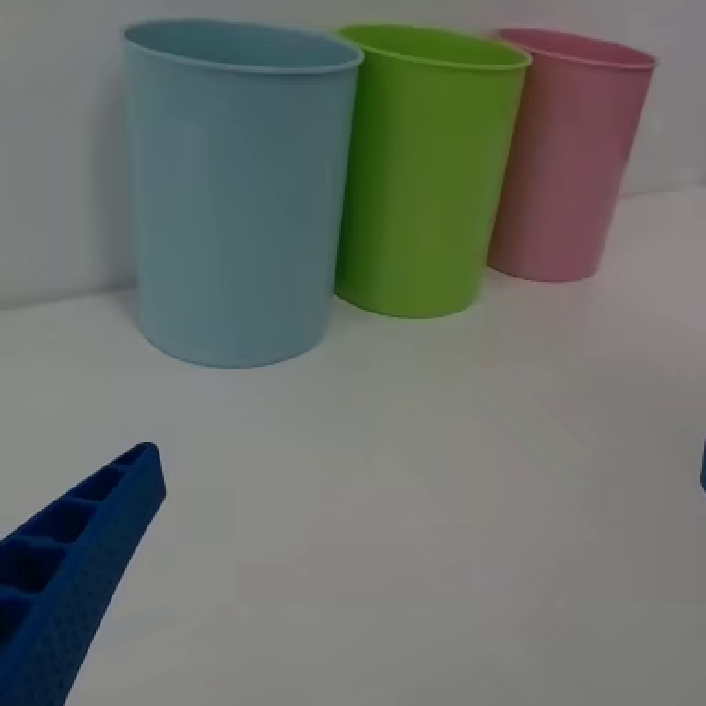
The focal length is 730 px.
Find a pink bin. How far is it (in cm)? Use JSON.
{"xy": [568, 152], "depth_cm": 67.1}
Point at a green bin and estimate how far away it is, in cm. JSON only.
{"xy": [428, 168], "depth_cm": 57.3}
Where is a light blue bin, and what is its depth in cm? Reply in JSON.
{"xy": [236, 192], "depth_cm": 47.3}
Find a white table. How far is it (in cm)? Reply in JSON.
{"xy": [459, 491], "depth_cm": 45.4}
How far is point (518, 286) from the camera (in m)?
0.715
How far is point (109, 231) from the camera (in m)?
0.589
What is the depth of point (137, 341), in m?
0.546
